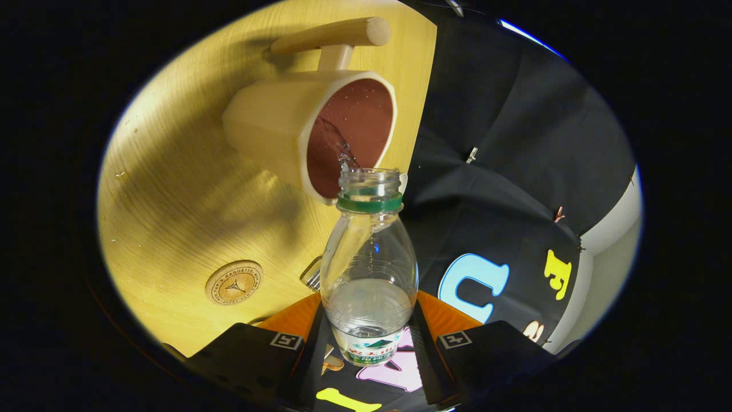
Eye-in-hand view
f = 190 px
* **the bottle at (369, 269) depth estimate:** 87 mm
* **depth reading for the spot at pixel (288, 252):** 277 mm
* **straight-line distance the spot at pixel (309, 241) to the bottle at (369, 269):** 265 mm
